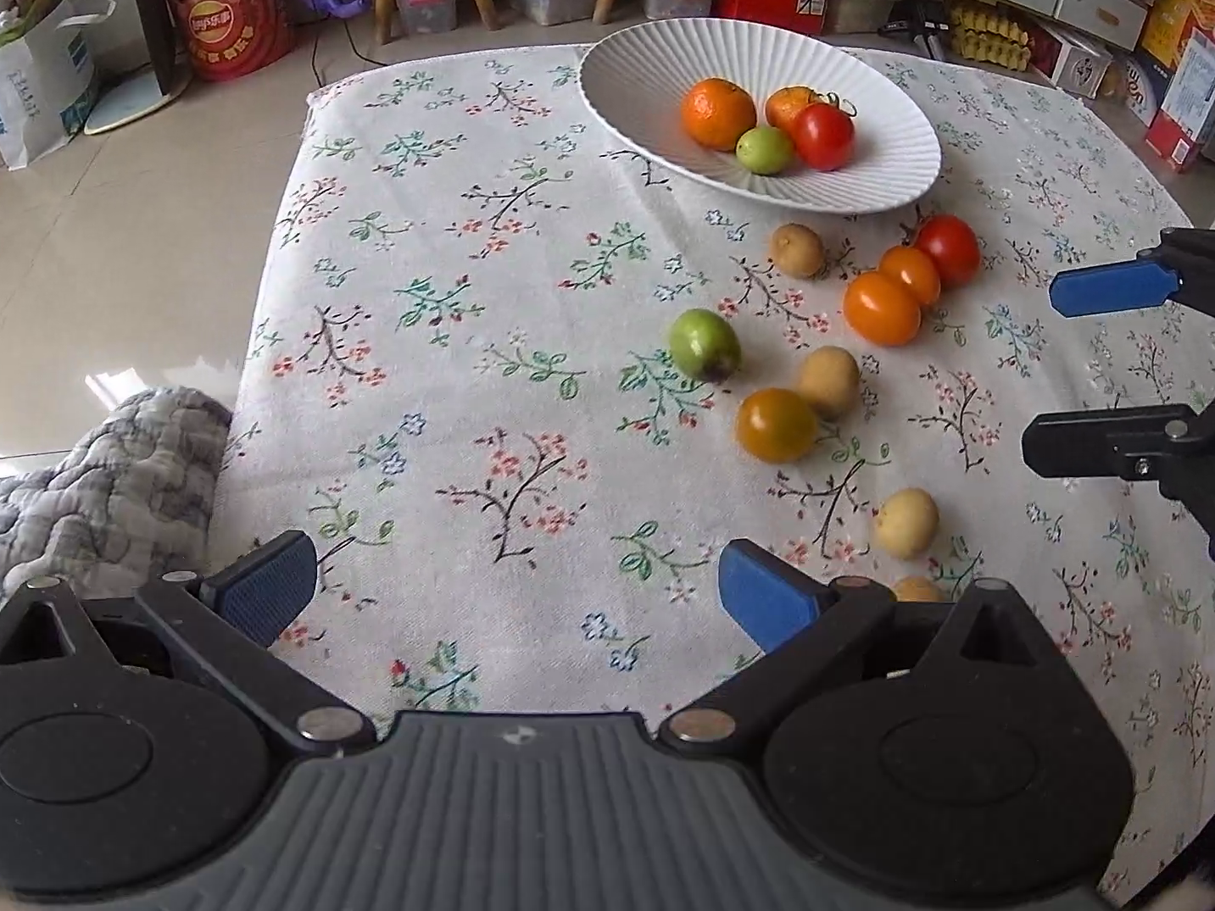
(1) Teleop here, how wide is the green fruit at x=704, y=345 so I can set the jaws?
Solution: Around 1.1 in.
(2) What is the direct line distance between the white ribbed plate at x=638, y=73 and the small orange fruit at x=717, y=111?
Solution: Around 2.6 in.
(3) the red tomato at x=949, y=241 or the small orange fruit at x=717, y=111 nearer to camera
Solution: The red tomato.
